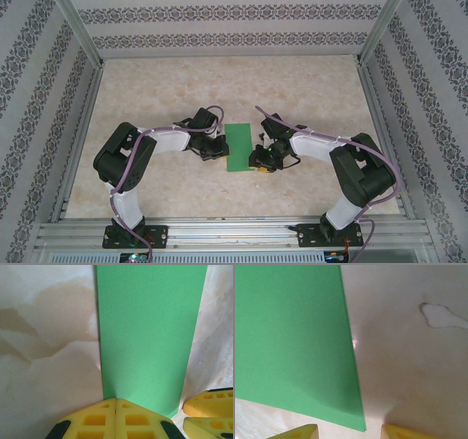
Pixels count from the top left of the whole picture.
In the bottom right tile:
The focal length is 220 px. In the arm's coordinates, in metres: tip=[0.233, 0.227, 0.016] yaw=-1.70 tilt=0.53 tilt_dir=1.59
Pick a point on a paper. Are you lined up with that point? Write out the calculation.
Paper: pixel (276, 312)
Going straight down, the gripper lands at: (358, 423)
Gap right in the image: about -0.038 m
Gap up in the image: about 0.046 m
Image right, in the arm's axes = (cos(yaw), sin(yaw)) = (cos(-1.70), sin(-1.70)) = (-0.129, -0.992)
Image up, in the arm's axes = (-sin(yaw), cos(yaw)) = (0.992, -0.129)
Move = gap right * image right + gap up * image up = -0.038 * (-0.129, -0.992) + 0.046 * (0.992, -0.129) = (0.051, 0.032) m
Goal = tip + move = (0.233, 0.227) + (0.051, 0.032) = (0.284, 0.259) m
Distance to move = sqrt(0.051^2 + 0.032^2) = 0.060 m
Lined up (within 0.02 m)? 0.060 >= 0.02, so no
